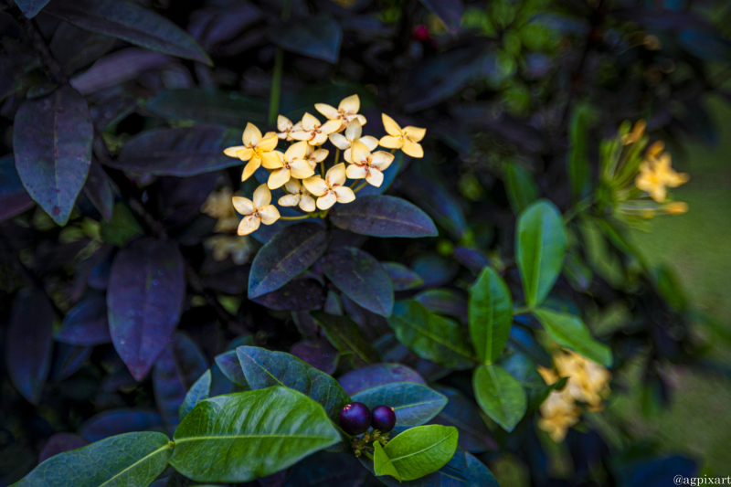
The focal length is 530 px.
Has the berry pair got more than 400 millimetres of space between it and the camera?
No.

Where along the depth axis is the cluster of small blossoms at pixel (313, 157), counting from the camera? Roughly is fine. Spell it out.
Two hundred seven millimetres.

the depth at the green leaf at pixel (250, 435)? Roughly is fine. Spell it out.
One hundred fifty-eight millimetres.

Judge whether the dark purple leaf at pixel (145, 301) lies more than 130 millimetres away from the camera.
Yes.

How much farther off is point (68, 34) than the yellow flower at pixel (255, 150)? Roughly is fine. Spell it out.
Thirty-seven millimetres.

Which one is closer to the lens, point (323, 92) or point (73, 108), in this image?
Point (73, 108).

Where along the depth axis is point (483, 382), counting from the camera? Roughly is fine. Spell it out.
Two hundred thirty millimetres.

